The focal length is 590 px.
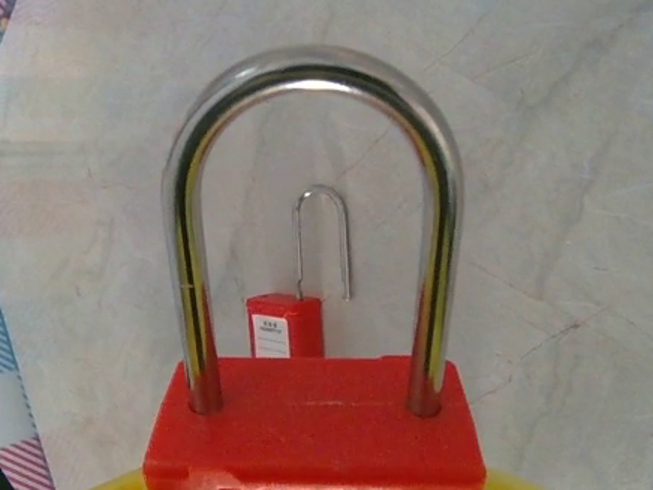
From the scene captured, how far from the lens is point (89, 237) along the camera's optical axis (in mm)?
488

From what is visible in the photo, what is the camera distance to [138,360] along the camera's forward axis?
0.45 metres

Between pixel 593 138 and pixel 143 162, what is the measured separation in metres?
0.30

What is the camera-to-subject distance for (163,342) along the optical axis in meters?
0.42

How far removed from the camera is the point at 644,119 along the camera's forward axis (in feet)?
0.64

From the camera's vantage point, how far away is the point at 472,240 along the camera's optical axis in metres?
0.24

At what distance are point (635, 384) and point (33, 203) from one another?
53.8cm

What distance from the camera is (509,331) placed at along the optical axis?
237 millimetres

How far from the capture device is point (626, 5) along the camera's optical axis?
0.645 ft

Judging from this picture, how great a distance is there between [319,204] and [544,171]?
11.6 cm

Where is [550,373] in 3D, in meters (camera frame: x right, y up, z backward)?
(0.086, -0.050, -0.227)

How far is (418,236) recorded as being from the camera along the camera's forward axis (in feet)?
0.86

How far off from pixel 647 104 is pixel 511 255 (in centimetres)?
6.9

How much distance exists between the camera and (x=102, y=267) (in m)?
0.48

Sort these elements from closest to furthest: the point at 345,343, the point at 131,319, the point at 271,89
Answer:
1. the point at 271,89
2. the point at 345,343
3. the point at 131,319

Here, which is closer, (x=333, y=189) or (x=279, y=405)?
(x=279, y=405)

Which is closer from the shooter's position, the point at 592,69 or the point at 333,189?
the point at 592,69

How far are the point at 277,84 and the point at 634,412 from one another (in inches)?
8.01

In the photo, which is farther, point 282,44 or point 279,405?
point 282,44

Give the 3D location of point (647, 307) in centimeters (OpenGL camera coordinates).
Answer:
(10.8, -2.1, -20.1)

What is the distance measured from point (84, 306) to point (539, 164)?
420 mm

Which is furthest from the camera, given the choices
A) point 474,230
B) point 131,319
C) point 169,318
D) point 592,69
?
point 131,319

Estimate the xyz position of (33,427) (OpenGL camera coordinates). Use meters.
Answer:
(-0.362, -0.226, -0.698)
